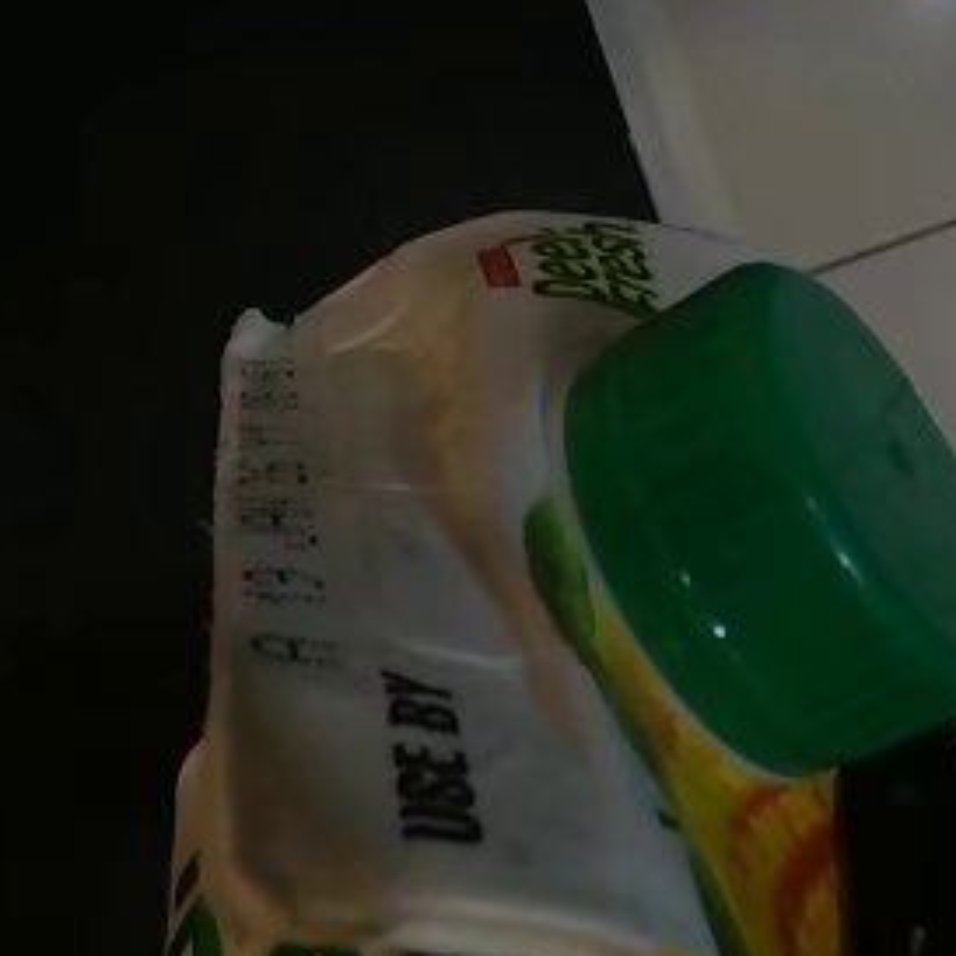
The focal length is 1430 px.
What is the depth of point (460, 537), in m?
0.076
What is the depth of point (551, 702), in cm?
7.0
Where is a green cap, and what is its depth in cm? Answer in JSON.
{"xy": [793, 551], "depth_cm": 7.1}
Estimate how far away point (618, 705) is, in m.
0.072
